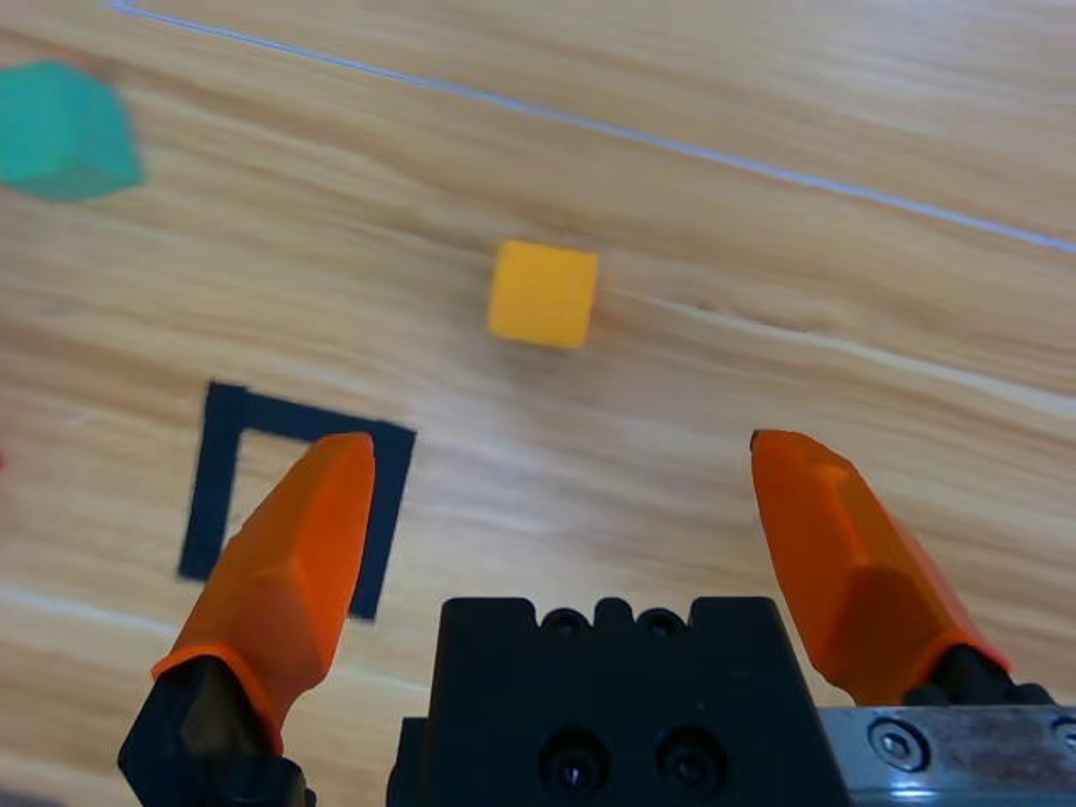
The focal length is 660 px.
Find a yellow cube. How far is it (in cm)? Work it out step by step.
Pixel: (542, 295)
Endpoints: (491, 286), (593, 303)
Span in pixels = √((593 − 491)² + (303 − 286)²) = 103 px
Physical span ≈ 4.1 cm
Distance = focal length × physical span ÷ span in pixels = 660 × 4.1 ÷ 103 = 26.3 cm
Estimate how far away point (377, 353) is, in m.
0.31
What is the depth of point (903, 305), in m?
0.30
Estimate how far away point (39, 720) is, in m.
0.34
